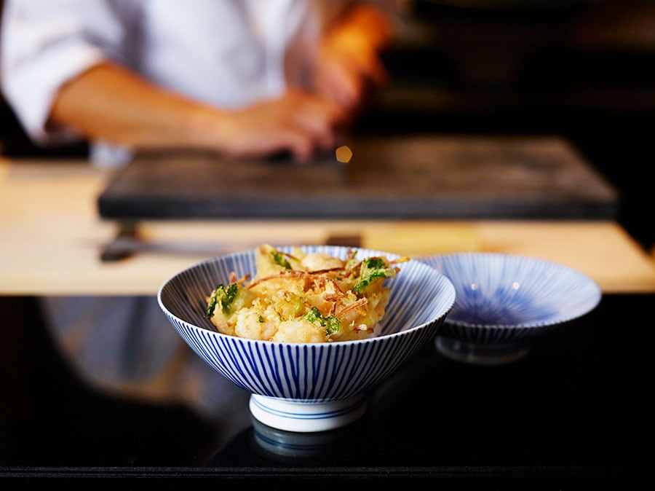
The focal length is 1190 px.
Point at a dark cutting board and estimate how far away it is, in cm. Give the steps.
Location: (370, 182)
Endpoints: (101, 193), (603, 178)
Span in pixels = √((603 - 101)² + (193 - 178)²) = 502 px
Physical span ≈ 42.4 cm
Depth = focal length · physical span / span in pixels = 1190 · 42.4 / 502 = 100.5 cm
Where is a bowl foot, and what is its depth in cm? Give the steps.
Location: (306, 413)
Endpoints: (251, 413), (363, 413)
Span in pixels = 363 - 251 = 112 px
Physical span ≈ 5.8 cm
Depth = focal length · physical span / span in pixels = 1190 · 5.8 / 112 = 61.6 cm
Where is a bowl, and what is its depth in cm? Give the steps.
Location: (310, 366)
Endpoints: (188, 344), (432, 339)
Span in pixels = √((432 - 188)² + (344 - 339)²) = 244 px
Physical span ≈ 12.2 cm
Depth = focal length · physical span / span in pixels = 1190 · 12.2 / 244 = 59.5 cm
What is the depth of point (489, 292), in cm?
72.1
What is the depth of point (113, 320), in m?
0.750
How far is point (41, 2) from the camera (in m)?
1.143
